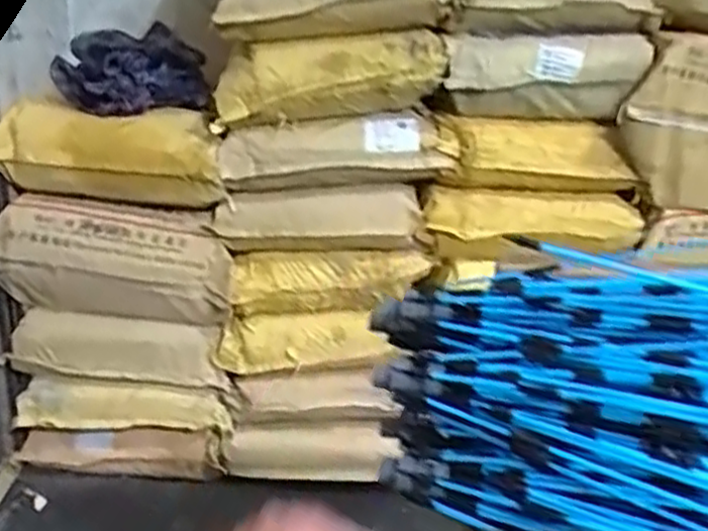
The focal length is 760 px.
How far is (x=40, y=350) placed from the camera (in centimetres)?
144.3

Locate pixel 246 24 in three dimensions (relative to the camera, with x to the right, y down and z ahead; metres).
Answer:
(-0.176, -0.397, 1.242)

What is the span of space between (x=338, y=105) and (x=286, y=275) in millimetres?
339

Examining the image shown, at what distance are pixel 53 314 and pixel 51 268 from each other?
11.0 centimetres

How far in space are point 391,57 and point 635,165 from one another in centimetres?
46.6

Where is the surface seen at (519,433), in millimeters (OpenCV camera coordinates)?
(80, 81, 365)

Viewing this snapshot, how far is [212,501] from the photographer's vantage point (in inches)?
60.29

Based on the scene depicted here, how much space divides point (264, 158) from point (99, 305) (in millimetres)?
420

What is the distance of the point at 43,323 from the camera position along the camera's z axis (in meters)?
1.428

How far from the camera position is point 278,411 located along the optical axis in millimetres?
1507

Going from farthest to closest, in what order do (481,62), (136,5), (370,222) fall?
(136,5) > (370,222) > (481,62)

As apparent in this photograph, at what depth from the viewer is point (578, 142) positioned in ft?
4.412

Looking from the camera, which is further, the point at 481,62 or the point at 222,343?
the point at 222,343

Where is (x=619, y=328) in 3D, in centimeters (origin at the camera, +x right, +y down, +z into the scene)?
(13.4, 3.2, 38.1)

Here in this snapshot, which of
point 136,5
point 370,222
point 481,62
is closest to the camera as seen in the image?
point 481,62

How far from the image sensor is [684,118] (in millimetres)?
1320

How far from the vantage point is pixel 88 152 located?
1269mm

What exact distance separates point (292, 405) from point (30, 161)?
2.181 ft

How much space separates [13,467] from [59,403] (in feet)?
0.602

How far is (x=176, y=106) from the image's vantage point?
1.378m

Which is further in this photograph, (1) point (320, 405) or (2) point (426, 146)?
(1) point (320, 405)

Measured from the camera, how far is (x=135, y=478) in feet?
5.054

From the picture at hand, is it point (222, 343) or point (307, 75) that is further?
point (222, 343)
